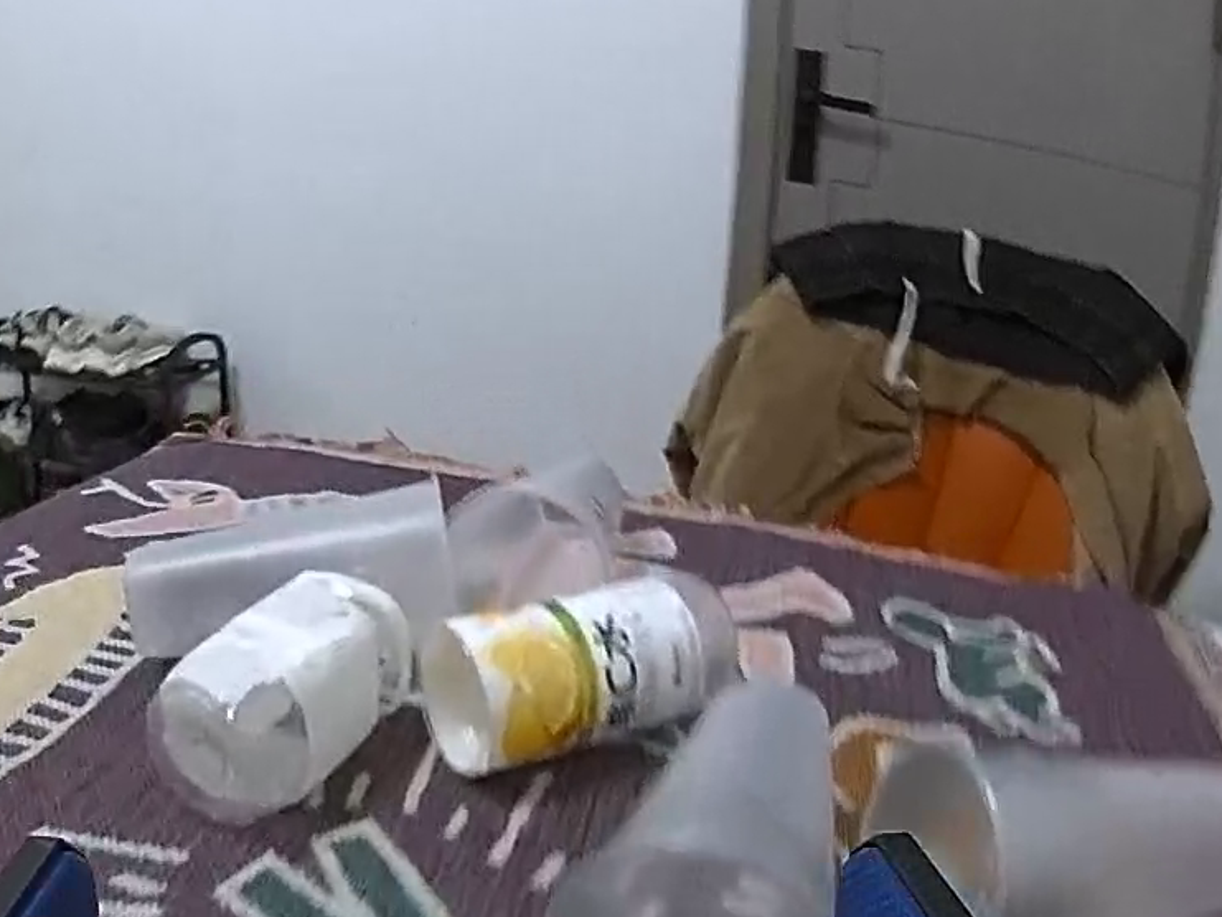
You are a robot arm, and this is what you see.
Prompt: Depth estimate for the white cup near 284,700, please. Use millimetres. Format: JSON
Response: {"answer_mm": 359}

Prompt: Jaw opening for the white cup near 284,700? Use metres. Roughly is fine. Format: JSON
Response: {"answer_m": 0.07}

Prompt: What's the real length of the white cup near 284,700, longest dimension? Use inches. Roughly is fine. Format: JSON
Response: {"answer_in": 4}

